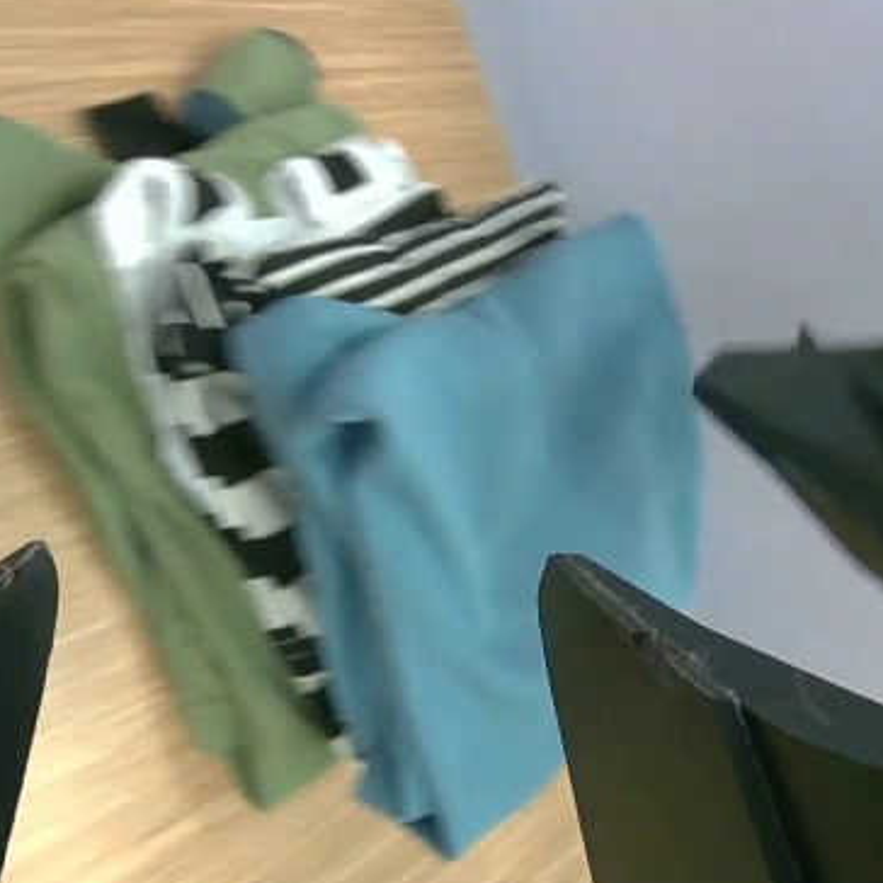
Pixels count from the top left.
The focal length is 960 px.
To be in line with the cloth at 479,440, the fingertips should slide 5.0 cm to the right.
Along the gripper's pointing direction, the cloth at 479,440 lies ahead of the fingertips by 10.8 cm.
